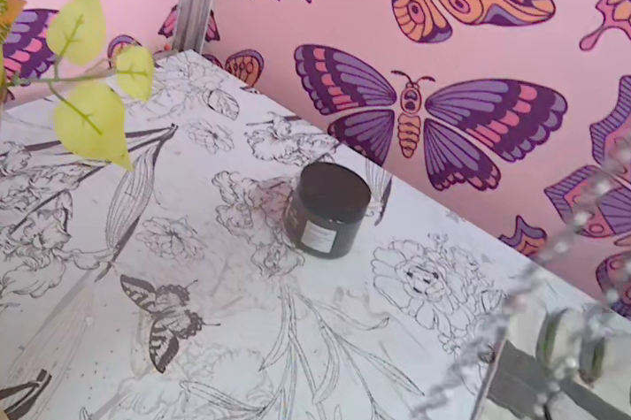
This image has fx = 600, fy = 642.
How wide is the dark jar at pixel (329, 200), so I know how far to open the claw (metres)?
About 0.065 metres.
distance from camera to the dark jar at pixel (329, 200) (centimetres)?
About 55.5 centimetres.
